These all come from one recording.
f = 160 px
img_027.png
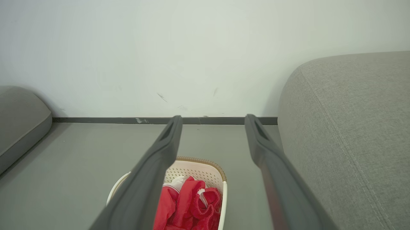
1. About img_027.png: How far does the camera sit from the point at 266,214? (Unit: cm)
44.9
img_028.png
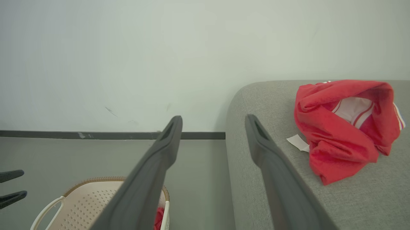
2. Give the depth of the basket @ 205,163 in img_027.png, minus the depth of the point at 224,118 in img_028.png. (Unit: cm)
-22.6
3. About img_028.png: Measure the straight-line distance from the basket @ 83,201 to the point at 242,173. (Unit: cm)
45.6
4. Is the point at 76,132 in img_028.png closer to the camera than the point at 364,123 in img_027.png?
nope
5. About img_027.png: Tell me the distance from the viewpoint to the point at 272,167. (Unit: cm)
6.9
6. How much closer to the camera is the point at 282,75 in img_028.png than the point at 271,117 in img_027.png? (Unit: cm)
12.7
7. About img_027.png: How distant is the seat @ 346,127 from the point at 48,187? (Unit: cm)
102.7
